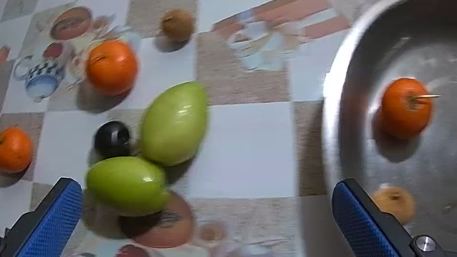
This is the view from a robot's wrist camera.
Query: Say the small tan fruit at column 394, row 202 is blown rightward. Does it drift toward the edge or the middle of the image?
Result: the edge
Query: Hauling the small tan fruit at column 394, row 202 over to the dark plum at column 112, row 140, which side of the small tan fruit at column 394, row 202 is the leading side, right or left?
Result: left
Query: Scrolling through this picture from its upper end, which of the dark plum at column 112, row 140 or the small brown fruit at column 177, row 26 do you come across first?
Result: the small brown fruit
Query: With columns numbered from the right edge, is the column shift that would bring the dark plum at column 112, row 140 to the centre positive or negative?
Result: negative
